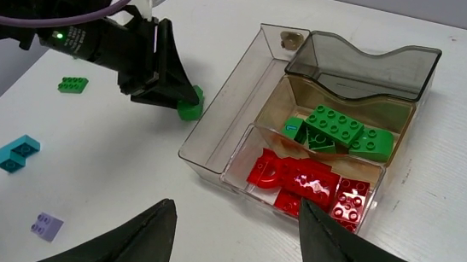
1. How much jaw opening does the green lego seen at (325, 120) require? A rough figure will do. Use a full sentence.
A gripper closing on the green lego seen at (325, 120) needs an opening of about 0.03m.
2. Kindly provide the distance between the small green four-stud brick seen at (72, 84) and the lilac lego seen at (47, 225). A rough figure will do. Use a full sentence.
The estimated distance from the lilac lego seen at (47, 225) to the small green four-stud brick seen at (72, 84) is 0.31m.
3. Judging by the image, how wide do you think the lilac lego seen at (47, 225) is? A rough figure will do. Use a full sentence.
Edge to edge, the lilac lego seen at (47, 225) spans 0.03m.
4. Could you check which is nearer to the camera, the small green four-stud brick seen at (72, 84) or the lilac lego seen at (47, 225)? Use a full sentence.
Of the small green four-stud brick seen at (72, 84) and the lilac lego seen at (47, 225), nearest the camera position is the lilac lego.
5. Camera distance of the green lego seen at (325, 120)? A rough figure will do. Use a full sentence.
In camera coordinates, the green lego seen at (325, 120) has a depth of 0.39m.
